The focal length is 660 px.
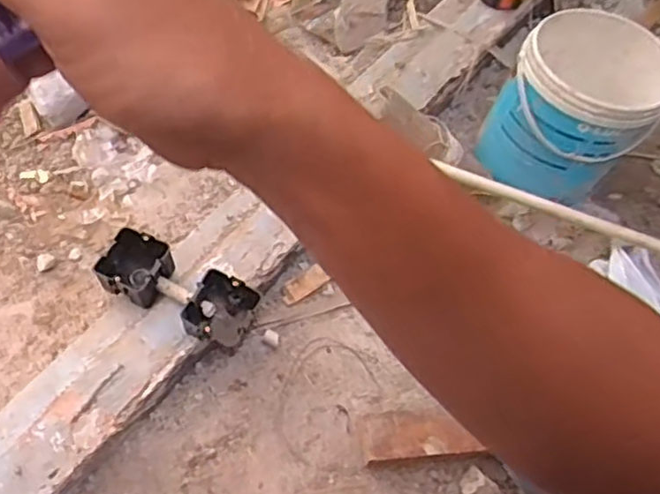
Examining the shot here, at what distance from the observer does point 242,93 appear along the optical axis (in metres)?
0.19

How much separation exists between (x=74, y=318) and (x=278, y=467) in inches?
12.11

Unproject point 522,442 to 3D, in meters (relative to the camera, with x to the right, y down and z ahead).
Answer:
(0.078, 0.082, 0.292)

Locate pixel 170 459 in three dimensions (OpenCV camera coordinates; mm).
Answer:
(-174, 229, 689)

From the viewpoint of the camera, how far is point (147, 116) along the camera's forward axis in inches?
7.31

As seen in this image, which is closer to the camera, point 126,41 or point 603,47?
point 126,41

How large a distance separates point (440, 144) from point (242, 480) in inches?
18.52

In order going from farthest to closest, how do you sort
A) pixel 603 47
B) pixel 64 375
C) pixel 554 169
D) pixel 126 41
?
1. pixel 603 47
2. pixel 554 169
3. pixel 64 375
4. pixel 126 41

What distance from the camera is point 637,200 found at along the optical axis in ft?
3.11

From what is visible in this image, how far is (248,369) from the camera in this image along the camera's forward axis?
2.470 feet

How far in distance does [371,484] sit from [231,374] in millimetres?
190

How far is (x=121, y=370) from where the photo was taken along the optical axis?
67.7cm

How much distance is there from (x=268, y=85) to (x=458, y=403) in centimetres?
16.8

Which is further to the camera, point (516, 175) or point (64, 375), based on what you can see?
point (516, 175)

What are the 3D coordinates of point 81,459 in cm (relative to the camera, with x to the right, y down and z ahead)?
(-25.1, 21.5, 63.2)

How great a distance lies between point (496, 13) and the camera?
1.00 m

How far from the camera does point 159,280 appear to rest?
0.73 metres

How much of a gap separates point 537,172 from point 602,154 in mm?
80

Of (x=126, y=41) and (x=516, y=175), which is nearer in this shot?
(x=126, y=41)

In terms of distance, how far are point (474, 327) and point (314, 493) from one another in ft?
1.62

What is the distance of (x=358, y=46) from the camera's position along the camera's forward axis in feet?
3.52

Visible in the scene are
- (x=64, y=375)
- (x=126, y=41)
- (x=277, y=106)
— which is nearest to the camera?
(x=126, y=41)

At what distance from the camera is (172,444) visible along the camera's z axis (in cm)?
69.5
